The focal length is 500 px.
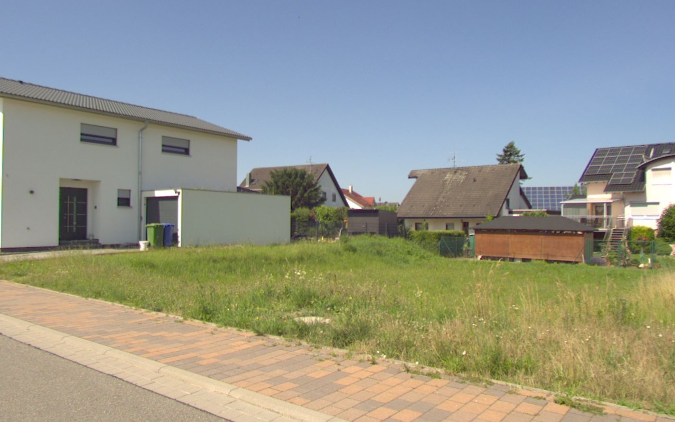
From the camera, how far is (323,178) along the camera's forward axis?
241ft

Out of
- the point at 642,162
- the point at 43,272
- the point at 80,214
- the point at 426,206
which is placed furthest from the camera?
the point at 426,206

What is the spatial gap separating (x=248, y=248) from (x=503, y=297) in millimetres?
10263

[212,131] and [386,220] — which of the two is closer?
[212,131]

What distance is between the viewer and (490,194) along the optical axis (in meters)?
56.0

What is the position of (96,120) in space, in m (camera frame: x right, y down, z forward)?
(-10.25, -3.75, 20.63)

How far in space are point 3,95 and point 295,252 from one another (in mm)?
13166

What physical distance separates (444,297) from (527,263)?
18038 millimetres

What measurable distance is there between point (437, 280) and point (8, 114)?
1890 centimetres

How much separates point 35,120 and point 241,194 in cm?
1140

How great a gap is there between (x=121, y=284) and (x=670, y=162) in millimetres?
47806

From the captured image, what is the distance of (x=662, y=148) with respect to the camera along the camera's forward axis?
2009 inches

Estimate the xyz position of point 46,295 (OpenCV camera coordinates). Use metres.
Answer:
(-5.57, 1.59, 9.24)

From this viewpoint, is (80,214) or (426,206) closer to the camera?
(80,214)

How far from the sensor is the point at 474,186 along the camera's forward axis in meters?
58.4

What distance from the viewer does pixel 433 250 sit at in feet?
117

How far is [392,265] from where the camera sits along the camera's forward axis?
91.1ft

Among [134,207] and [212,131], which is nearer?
[134,207]

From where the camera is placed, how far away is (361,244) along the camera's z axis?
94.3 feet

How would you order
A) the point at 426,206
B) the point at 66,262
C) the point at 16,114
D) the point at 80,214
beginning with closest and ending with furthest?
the point at 66,262 → the point at 16,114 → the point at 80,214 → the point at 426,206

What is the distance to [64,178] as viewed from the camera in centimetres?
1949

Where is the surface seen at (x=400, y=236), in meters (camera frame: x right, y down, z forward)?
(4.45, 1.79, 36.62)

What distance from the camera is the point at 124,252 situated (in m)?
18.5
